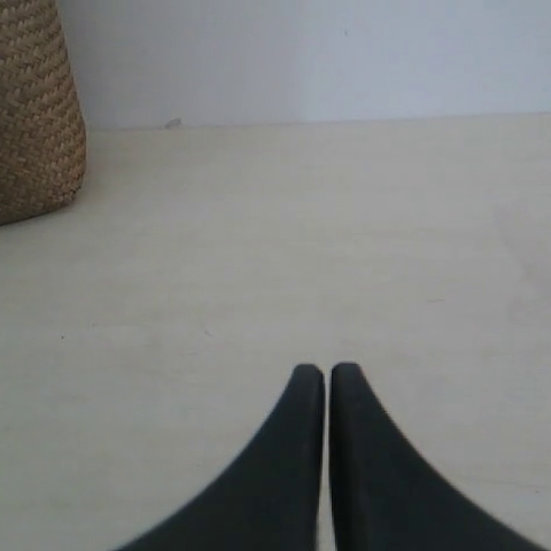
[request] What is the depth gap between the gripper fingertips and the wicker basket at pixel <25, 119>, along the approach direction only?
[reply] Approx. 0.375 m
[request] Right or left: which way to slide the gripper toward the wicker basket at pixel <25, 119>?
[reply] Left
